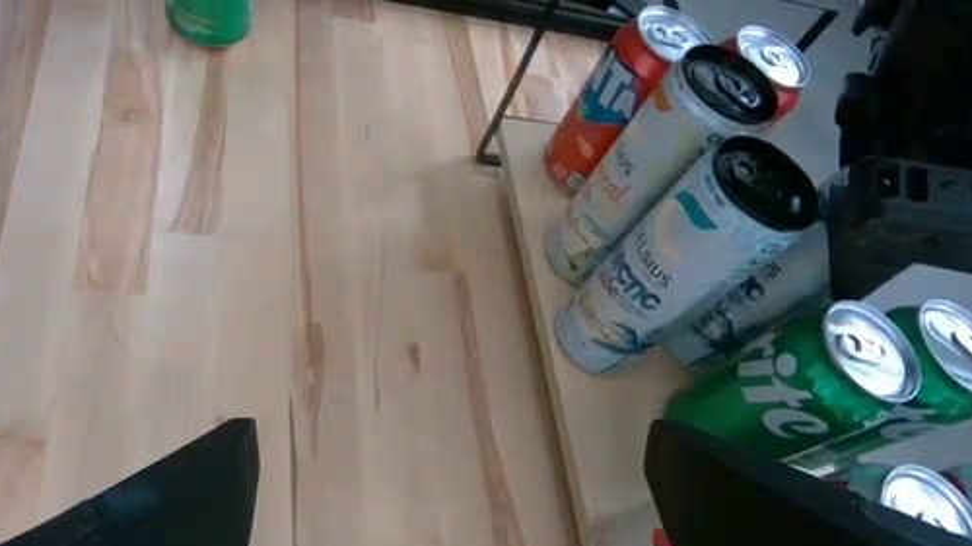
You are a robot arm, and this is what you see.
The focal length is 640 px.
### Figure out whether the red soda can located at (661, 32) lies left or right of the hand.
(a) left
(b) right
b

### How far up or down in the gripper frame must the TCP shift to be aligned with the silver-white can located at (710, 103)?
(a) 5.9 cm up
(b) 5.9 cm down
a

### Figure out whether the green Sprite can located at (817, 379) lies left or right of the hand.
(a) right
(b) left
a

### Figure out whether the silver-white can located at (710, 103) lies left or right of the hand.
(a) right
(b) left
a

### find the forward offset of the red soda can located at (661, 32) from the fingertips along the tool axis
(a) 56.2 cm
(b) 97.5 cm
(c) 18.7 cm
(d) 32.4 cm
d

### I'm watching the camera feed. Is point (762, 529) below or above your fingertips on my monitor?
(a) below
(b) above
a

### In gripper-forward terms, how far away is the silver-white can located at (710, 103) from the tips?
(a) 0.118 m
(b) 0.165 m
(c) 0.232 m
c

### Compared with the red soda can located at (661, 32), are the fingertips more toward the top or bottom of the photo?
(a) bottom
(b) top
a

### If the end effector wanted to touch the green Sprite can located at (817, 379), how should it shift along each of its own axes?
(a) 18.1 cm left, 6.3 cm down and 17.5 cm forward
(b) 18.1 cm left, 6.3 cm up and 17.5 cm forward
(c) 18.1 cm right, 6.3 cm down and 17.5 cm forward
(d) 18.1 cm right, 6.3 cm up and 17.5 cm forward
c

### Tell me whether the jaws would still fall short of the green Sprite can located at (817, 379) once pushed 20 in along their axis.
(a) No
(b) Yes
a

